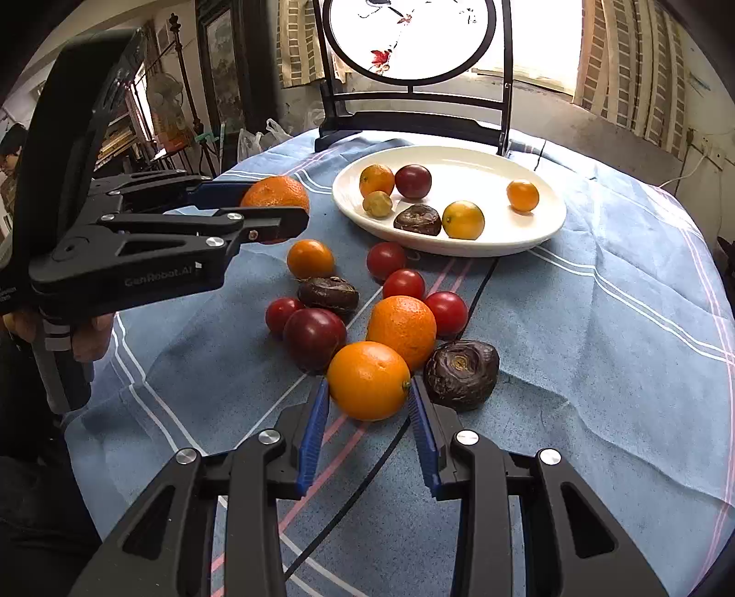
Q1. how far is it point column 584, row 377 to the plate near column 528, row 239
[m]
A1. roughly 0.111 m

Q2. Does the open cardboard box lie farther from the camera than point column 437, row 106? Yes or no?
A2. not in frame

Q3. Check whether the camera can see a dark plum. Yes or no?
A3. yes

